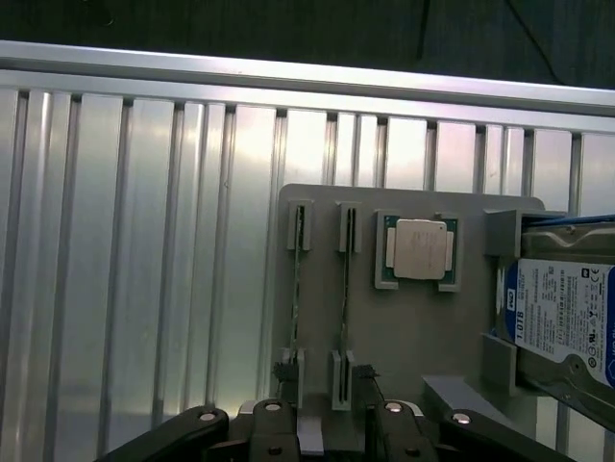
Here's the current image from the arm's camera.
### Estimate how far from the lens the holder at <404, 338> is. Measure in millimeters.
Estimated at 286 millimeters.

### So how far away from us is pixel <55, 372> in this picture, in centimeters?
Maybe 28 centimeters.

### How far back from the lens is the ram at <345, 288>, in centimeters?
Roughly 28 centimeters.

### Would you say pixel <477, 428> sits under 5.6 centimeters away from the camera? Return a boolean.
false

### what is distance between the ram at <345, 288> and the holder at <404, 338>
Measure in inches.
roughly 2 inches

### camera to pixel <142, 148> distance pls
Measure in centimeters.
That's 29 centimeters.

